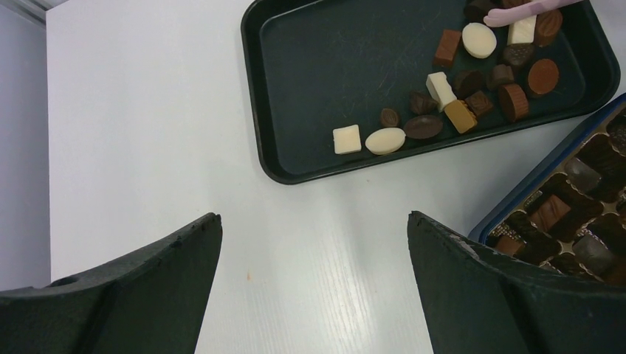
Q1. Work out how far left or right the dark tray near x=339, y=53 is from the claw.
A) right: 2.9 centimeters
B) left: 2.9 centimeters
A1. A

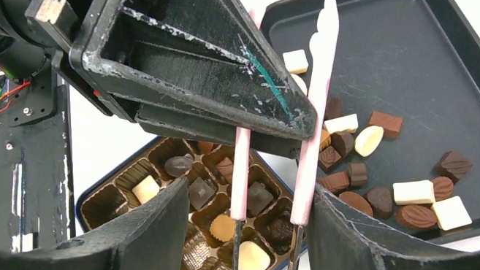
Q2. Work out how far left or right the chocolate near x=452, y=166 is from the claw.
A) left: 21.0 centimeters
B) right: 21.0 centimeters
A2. B

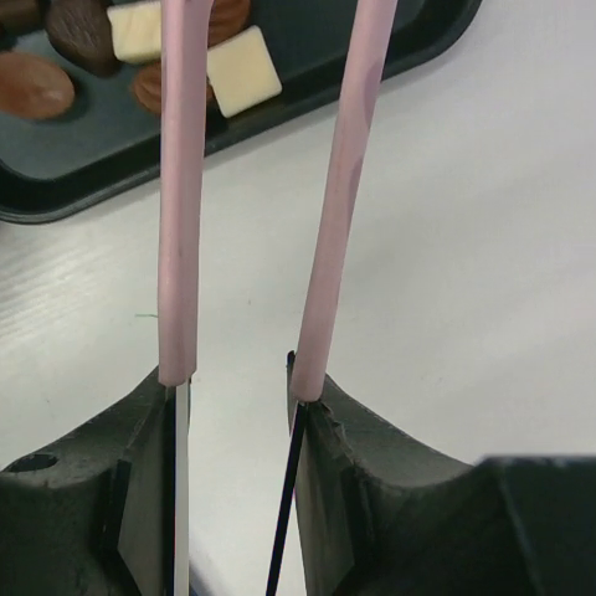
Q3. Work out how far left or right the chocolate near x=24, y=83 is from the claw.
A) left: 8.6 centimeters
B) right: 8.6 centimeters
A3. A

